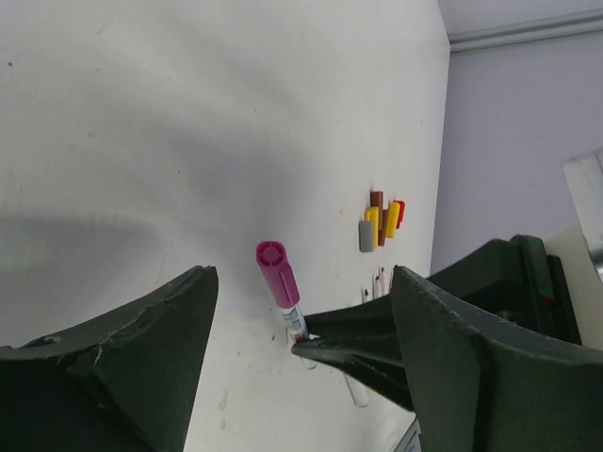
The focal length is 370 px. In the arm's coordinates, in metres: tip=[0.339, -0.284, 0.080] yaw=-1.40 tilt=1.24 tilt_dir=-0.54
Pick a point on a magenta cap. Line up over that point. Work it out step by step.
Magenta cap: at (270, 254)
Spot straight below the gripper: (288, 273)
Gap right in the picture ≈ -0.010 m
Gap up in the picture ≈ 0.009 m
Picture right, in the arm's axes = (cos(yaw), sin(yaw)) = (cos(-1.40), sin(-1.40)) = (0.170, -0.985)
Picture up, in the arm's axes = (-sin(yaw), cos(yaw)) = (0.985, 0.170)
Move = gap right × picture right + gap up × picture up = -0.010 × (0.170, -0.985) + 0.009 × (0.985, 0.170) = (0.007, 0.011) m
Target = tip + move = (0.339, -0.284) + (0.007, 0.011) = (0.346, -0.273) m
Distance to move = √(0.007² + 0.011²) = 0.013 m
Lined up before moving (within 0.02 m)? 0.013 < 0.02, so yes
